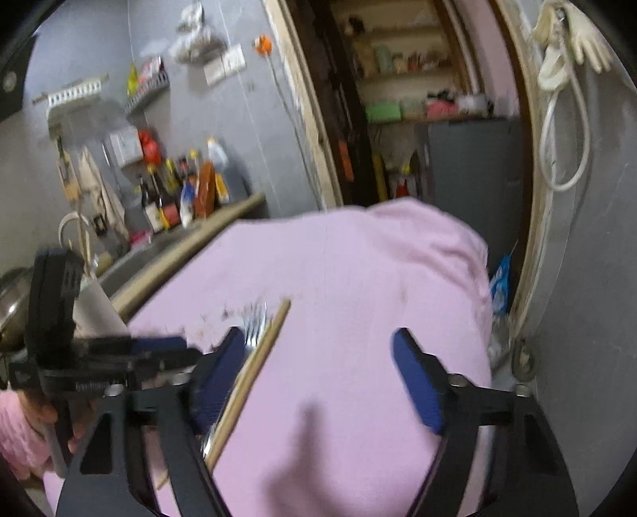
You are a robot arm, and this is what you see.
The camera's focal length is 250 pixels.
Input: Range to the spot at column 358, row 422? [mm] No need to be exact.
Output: 138
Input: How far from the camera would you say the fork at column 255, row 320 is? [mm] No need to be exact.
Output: 265
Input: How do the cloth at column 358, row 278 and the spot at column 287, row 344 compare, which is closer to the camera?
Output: spot at column 287, row 344
